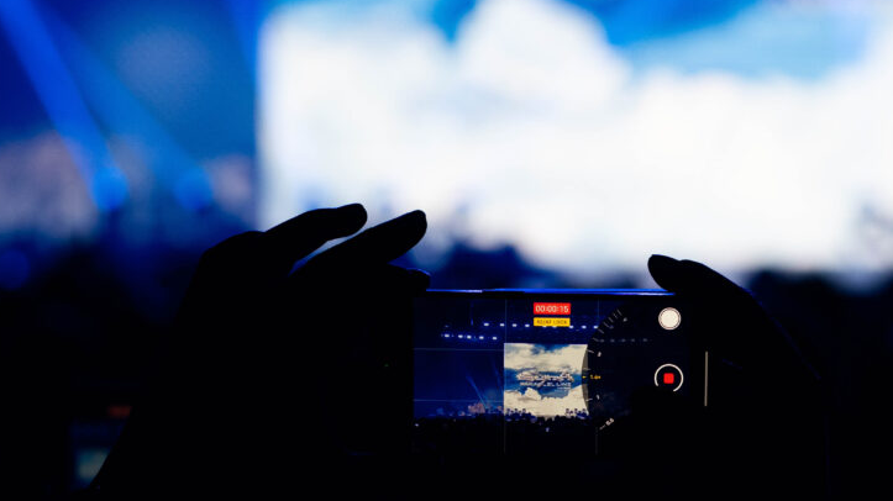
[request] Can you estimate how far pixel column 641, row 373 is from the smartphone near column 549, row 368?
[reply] 4 cm
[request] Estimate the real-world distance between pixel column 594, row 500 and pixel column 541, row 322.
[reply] 11 cm
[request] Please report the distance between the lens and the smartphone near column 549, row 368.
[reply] 52 cm
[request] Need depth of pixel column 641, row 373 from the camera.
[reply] 51 cm
